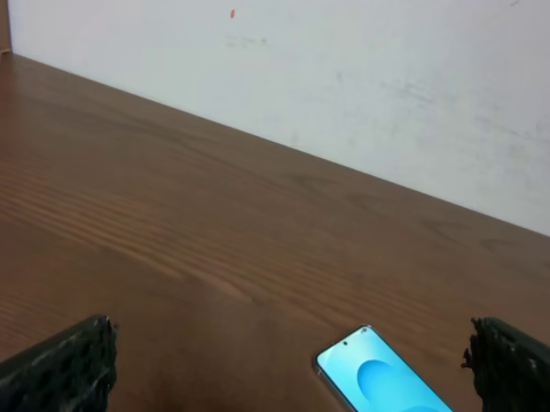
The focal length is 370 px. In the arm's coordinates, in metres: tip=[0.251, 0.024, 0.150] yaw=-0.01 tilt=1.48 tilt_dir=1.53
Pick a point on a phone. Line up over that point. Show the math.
Phone: pixel (376, 382)
Going straight down, the gripper lands: below the image
Error right in the image ≈ 0.114 m
Error up in the image ≈ 0.105 m
Image right, in the arm's axes = (cos(yaw), sin(yaw)) = (cos(-0.01), sin(-0.01)) = (1.000, -0.010)
Image up, in the arm's axes = (-sin(yaw), cos(yaw)) = (0.010, 1.000)
Move = error right × image right + error up × image up = 0.114 × (1.000, -0.010) + 0.105 × (0.010, 1.000) = (0.115, 0.104) m
Target = tip + move = (0.251, 0.024) + (0.115, 0.104) = (0.366, 0.128) m
Distance to move = √(0.115² + 0.104²) = 0.155 m
Already lined up (within 0.02 m)? 0.155 ≥ 0.02, so no
